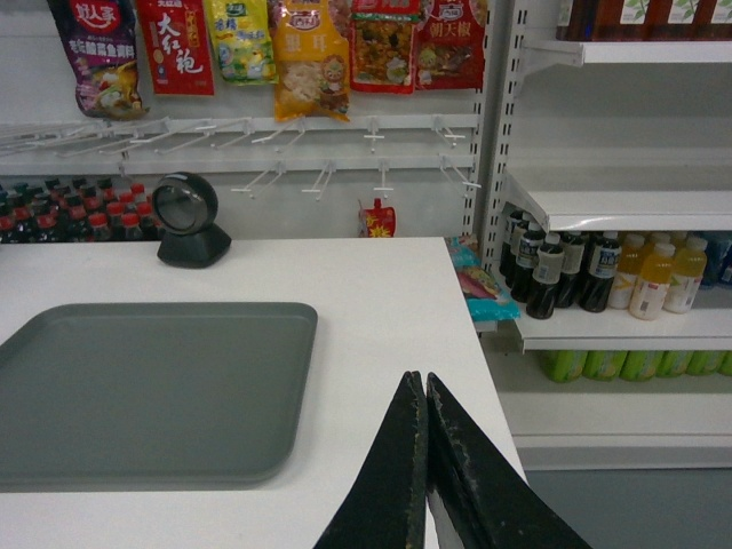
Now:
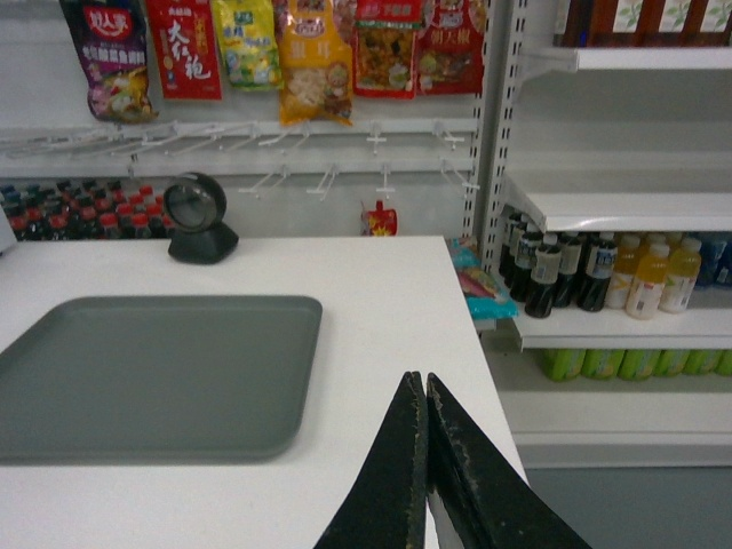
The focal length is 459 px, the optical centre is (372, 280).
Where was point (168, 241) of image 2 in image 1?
[158, 244]
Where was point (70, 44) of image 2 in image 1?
[56, 36]
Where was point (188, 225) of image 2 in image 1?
[177, 228]
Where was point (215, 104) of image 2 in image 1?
[207, 99]
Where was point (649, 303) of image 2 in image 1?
[653, 303]
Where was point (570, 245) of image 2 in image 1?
[572, 244]
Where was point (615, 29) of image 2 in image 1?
[623, 21]
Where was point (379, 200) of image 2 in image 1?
[377, 198]
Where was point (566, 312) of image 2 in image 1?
[568, 313]
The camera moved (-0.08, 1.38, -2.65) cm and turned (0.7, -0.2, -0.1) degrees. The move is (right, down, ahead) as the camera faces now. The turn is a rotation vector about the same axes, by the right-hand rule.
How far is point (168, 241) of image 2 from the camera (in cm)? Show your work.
Match in image 1: (158, 244)
Lens distortion: small
With the camera's turn undone = (158, 244) rotated by (-0.7, 0.2, 0.1) degrees = (160, 249)
Disparity in x = 160 - 168 = -8 px, too small to triangulate
Estimated depth ≈ 78.9 cm
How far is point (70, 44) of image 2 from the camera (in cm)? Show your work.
Match in image 1: (56, 36)
Lens distortion: small
With the camera's turn undone = (56, 36) rotated by (-0.7, 0.2, 0.1) degrees = (61, 43)
Disparity in x = 61 - 70 = -9 px, too small to triangulate
Estimated depth ≈ 103.8 cm
